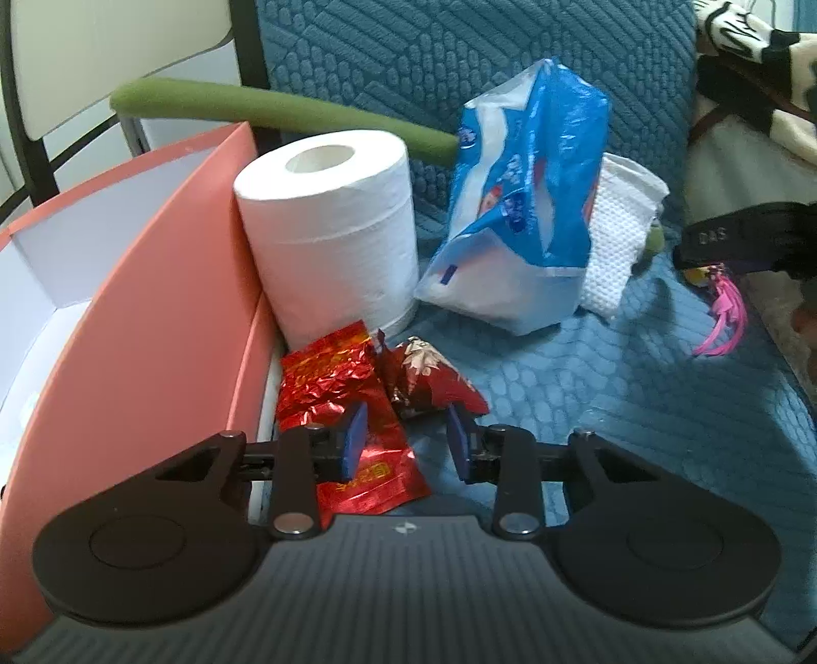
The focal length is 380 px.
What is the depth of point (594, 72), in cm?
22.8
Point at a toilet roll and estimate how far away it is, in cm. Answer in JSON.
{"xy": [325, 206], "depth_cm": 15.8}
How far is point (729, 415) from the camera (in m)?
0.161
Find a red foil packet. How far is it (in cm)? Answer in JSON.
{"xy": [333, 372], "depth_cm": 17.3}
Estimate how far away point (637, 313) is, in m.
0.227
